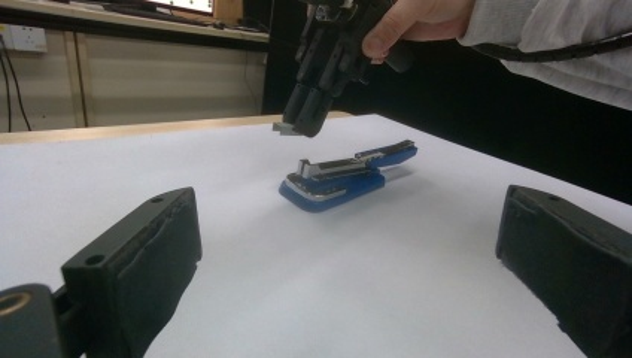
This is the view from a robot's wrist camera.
what is distance between the point at [60, 211] and the point at [204, 257]
Measure in m.
Answer: 0.12 metres
Give me the direct distance from the point at [403, 46] to the point at [421, 182]. Measure in m.
Answer: 0.18 metres
Please tell me the depth of the point at [60, 211] as seen from the camera. Measure in m.
Answer: 0.25 metres
The point at [421, 182]: how much farther than the point at [385, 287], in m?
Answer: 0.19 metres
